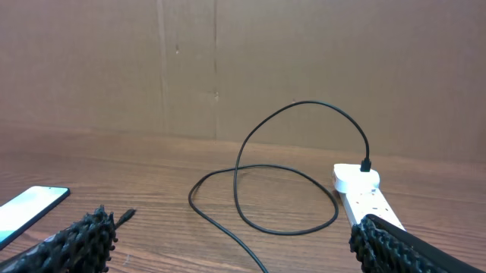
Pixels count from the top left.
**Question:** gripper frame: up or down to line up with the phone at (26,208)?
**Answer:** down

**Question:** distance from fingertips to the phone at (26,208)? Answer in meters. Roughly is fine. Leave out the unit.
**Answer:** 0.45

